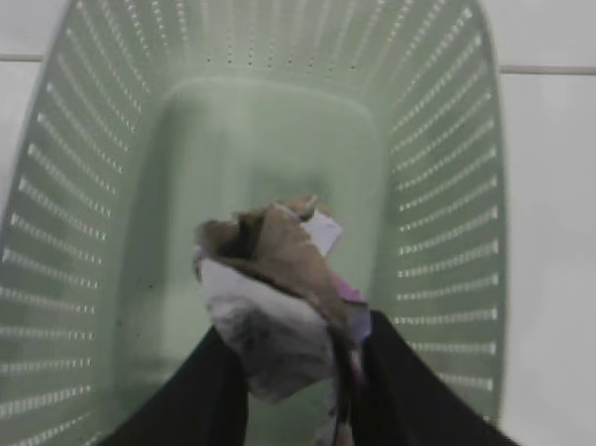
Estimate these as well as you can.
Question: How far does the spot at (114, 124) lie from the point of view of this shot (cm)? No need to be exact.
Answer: 24 centimeters

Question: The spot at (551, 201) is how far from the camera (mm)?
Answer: 289 millimeters

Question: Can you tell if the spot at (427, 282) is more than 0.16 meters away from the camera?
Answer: yes

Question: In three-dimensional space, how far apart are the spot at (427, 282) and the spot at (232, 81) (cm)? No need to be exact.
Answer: 14 centimeters

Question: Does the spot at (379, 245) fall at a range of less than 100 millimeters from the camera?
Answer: no

